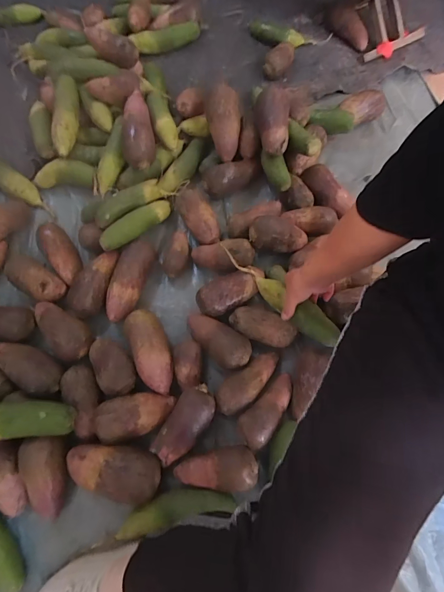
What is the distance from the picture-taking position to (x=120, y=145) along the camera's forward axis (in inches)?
29.45

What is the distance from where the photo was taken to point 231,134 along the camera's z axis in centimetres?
76.9

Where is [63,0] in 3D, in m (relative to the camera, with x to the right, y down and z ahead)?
(-0.626, -1.166, 1.286)

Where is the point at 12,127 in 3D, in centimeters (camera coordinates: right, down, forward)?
(-56.4, -45.5, 87.7)

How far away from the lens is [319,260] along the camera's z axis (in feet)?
1.491

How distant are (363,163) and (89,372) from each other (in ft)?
2.869

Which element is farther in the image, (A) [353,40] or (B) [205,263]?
(A) [353,40]

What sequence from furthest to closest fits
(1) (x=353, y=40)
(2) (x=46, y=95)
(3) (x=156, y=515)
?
(1) (x=353, y=40) > (2) (x=46, y=95) > (3) (x=156, y=515)

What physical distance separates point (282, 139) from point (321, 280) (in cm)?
38.3

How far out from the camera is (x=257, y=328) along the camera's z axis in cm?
64.5

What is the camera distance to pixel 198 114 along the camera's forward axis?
832 millimetres

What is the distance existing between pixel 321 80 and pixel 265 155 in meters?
0.431

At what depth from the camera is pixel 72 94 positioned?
0.800 meters

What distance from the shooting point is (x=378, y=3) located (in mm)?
989

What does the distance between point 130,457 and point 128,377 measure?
0.447 ft

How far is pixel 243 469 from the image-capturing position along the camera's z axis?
1.787 ft

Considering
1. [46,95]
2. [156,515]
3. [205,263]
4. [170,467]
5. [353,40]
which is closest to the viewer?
[156,515]

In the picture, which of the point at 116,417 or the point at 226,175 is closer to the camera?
the point at 116,417

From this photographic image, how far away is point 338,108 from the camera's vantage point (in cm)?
85.7

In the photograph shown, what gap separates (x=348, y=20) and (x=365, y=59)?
120mm

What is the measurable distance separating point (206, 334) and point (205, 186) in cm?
37.5

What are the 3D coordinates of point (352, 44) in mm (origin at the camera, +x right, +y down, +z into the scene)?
(419, -808, 1045)

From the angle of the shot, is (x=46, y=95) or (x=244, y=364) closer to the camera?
(x=244, y=364)
